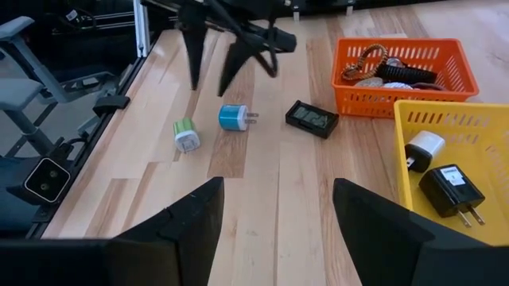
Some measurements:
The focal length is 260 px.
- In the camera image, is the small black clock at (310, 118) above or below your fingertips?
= Above.
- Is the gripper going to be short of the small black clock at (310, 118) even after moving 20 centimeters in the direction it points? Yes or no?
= Yes.
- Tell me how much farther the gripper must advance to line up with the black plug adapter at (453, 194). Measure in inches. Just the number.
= 4.0
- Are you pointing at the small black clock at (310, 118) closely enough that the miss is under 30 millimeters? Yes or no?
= No.
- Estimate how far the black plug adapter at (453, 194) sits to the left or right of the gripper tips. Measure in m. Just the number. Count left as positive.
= -0.166
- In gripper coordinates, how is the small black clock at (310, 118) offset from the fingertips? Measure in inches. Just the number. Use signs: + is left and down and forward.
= (-2.4, 1.3, 9.3)
